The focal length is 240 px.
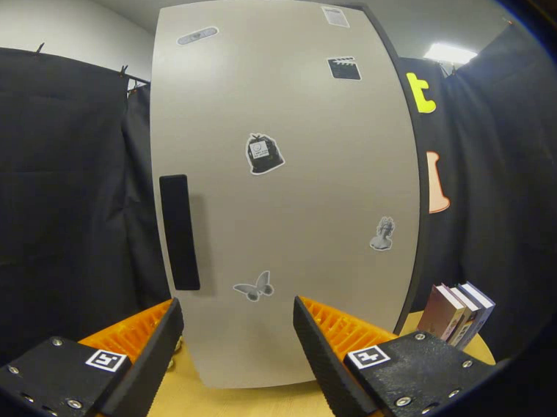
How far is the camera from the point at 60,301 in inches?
23.50

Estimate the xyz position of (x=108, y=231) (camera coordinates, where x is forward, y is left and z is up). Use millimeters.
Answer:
(851, 728, -123)

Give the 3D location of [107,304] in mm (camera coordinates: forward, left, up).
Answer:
(783, 728, -505)

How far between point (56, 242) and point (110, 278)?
0.308 metres

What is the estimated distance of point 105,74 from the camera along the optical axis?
860mm

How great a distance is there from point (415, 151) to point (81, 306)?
3.989 ft

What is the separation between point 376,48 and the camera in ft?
0.880

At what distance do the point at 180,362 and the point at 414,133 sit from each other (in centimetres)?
83.3

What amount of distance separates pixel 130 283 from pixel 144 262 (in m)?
0.138

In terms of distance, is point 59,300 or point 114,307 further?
point 114,307

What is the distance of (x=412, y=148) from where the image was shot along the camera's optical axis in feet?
0.942

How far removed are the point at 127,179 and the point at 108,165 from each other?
126 millimetres

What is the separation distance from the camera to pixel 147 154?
96.7 cm

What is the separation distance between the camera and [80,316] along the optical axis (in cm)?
65.9

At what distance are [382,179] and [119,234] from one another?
3.429ft

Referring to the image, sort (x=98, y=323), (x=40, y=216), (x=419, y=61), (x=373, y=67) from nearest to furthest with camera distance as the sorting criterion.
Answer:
(x=373, y=67) < (x=40, y=216) < (x=98, y=323) < (x=419, y=61)

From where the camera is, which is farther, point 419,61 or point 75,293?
point 419,61

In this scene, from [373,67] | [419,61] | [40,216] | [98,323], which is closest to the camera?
[373,67]

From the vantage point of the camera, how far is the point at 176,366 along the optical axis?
51.1cm

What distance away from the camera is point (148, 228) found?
935mm

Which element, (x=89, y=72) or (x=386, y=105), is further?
(x=89, y=72)

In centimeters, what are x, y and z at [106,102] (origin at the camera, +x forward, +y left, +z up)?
(87.9, 85.6, 62.3)

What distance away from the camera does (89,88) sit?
30.55 inches
